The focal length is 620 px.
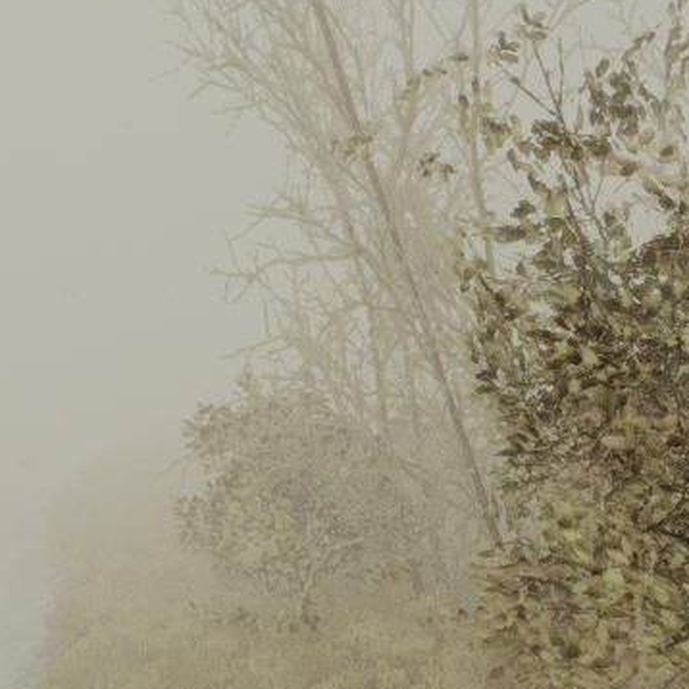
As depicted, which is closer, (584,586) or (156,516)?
(584,586)

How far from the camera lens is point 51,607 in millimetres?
12590

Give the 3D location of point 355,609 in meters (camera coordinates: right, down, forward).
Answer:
(0.10, 3.84, 9.53)

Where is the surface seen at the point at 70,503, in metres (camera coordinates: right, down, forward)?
(-9.45, 5.34, 21.00)

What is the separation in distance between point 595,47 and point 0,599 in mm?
16311

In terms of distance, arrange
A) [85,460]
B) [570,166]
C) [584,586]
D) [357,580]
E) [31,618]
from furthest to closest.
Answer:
[85,460] > [31,618] > [357,580] > [584,586] > [570,166]

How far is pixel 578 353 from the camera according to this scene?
9.93ft

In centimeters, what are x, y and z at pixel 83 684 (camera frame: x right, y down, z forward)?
(-332, 423, 797)

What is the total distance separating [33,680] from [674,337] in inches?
398

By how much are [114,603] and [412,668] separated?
19.1 ft

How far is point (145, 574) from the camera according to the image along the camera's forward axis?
1191cm

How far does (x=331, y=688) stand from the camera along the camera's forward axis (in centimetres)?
720

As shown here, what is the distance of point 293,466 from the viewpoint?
8.73 metres

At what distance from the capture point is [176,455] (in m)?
32.1

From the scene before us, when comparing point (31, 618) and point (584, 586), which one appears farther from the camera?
point (31, 618)

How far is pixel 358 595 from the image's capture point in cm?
975

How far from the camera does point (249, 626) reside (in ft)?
29.4

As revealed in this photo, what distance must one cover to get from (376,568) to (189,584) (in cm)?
481

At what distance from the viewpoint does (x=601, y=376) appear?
10.1 feet

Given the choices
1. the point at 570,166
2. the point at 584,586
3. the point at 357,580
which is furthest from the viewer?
the point at 357,580

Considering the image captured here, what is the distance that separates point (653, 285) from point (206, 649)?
23.9ft

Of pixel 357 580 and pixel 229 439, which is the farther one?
pixel 357 580
